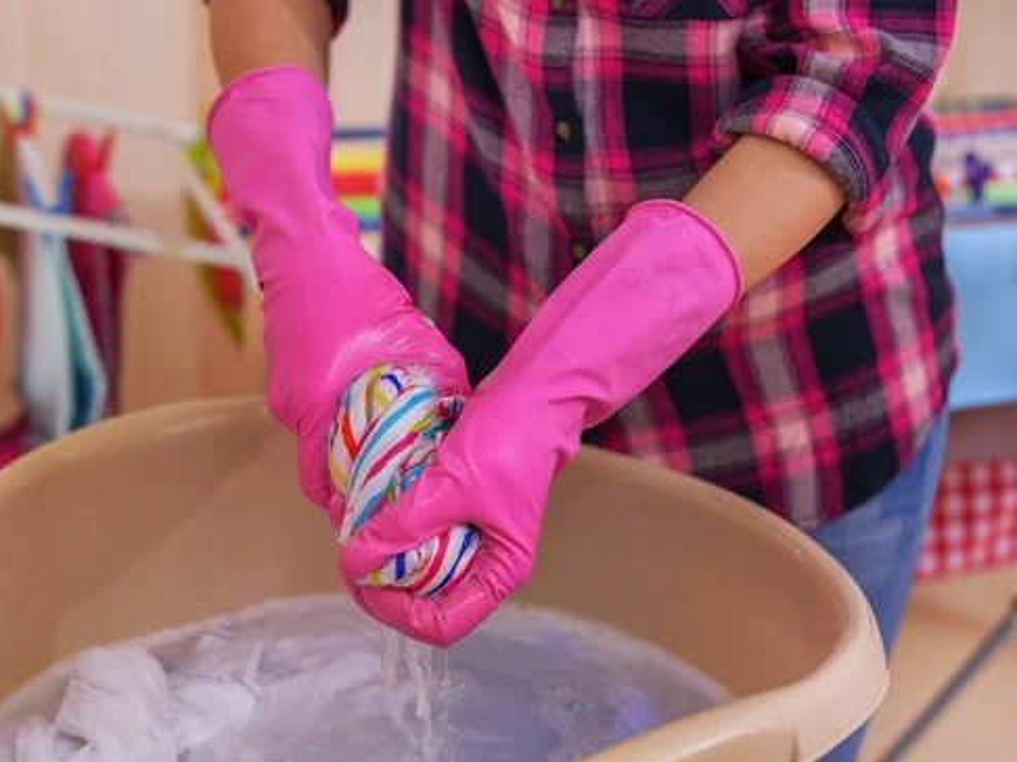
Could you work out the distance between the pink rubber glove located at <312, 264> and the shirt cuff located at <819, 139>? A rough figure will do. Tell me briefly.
Roughly 0.29 meters.
